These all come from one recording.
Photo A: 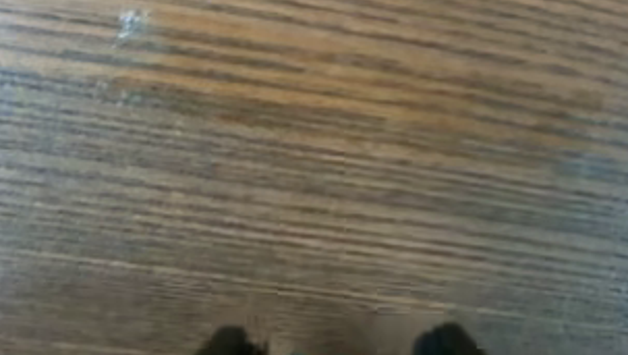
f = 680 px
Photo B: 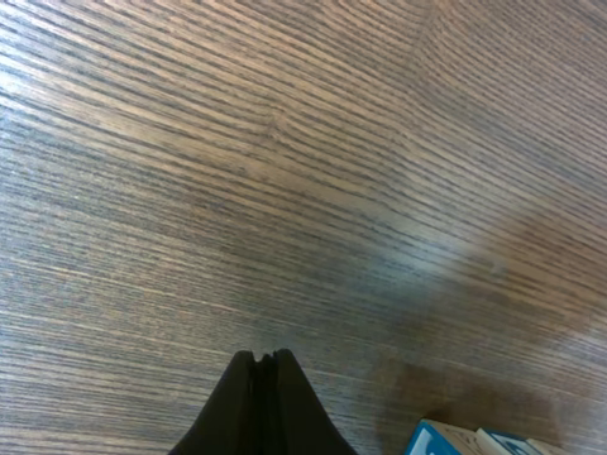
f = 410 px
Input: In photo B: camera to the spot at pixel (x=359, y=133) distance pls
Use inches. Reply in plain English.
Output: Depth: 5.3 in.
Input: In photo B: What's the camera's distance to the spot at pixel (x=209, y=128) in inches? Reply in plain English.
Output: 4.6 in or so.
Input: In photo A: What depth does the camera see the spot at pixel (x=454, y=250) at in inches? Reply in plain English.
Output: 5.0 in.
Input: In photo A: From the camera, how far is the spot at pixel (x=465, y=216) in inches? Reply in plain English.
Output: Close to 5.0 in.
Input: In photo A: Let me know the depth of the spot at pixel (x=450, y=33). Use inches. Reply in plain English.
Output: It's 4.9 in away.
